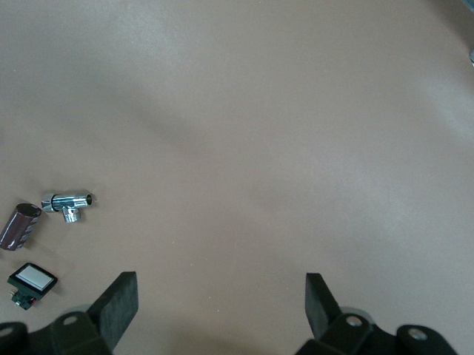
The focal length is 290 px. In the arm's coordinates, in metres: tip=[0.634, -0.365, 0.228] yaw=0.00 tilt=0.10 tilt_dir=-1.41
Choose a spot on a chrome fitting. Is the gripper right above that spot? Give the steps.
Chrome fitting: at (68, 204)
Going straight down, the gripper lands at: (228, 193)
Offset right in the picture: about -0.213 m
Offset up in the picture: about -0.007 m
Picture right, in the arm's axes = (cos(yaw), sin(yaw)) = (cos(0.00), sin(0.00)) = (1.000, 0.000)
Picture up, in the arm's axes = (-sin(yaw), cos(yaw)) = (0.000, 1.000)
Move = offset right * picture right + offset up * picture up = -0.213 * (1.000, 0.000) + (-0.007) * (0.000, 1.000) = (-0.213, -0.007) m
New position = tip + move = (0.634, -0.365) + (-0.213, -0.007) = (0.421, -0.372) m
Distance to move = sqrt((-0.213)^2 + (-0.007)^2) = 0.213 m
Lined up (within 0.02 m)? 0.213 >= 0.02, so no
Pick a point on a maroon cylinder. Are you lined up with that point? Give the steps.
Maroon cylinder: at (20, 225)
Going straight down, the gripper lands at: (228, 193)
Offset right in the picture: about -0.279 m
Offset up in the picture: about -0.034 m
Picture right, in the arm's axes = (cos(yaw), sin(yaw)) = (cos(0.00), sin(0.00)) = (1.000, 0.000)
Picture up, in the arm's axes = (-sin(yaw), cos(yaw)) = (0.000, 1.000)
Move = offset right * picture right + offset up * picture up = -0.279 * (1.000, 0.000) + (-0.034) * (0.000, 1.000) = (-0.279, -0.034) m
New position = tip + move = (0.634, -0.365) + (-0.279, -0.034) = (0.355, -0.399) m
Distance to move = sqrt((-0.279)^2 + (-0.034)^2) = 0.281 m
Lined up (within 0.02 m)? 0.281 >= 0.02, so no
